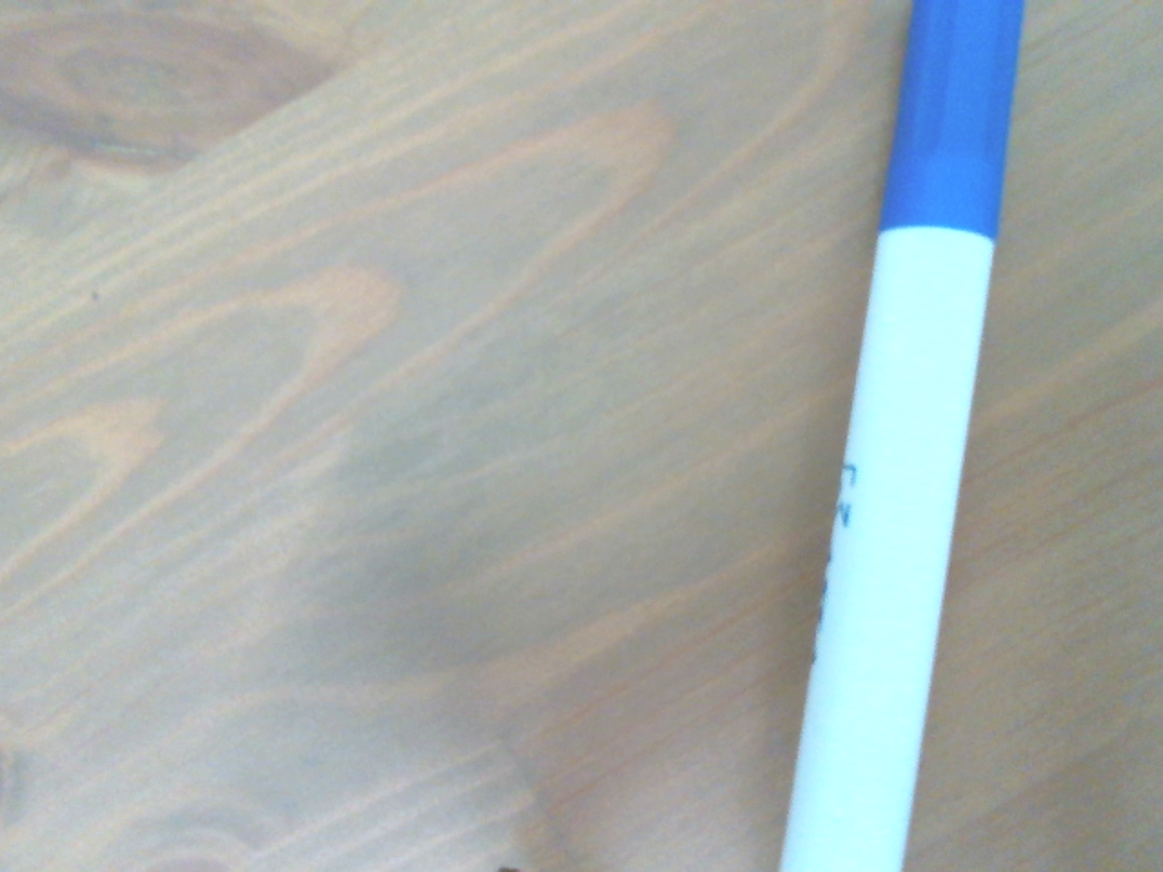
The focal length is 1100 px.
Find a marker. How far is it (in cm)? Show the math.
Position in the image: (858, 762)
Endpoints: (850, 428), (963, 445)
Apparent size = sqrt((963 - 850)**2 + (445 - 428)**2) = 114 px
Actual size ~ 1.4 cm
Depth = focal length * actual size / apparent size = 1100 * 1.4 / 114 = 13.5 cm
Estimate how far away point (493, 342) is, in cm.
15.7
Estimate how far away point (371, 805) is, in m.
0.15
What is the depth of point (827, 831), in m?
0.14
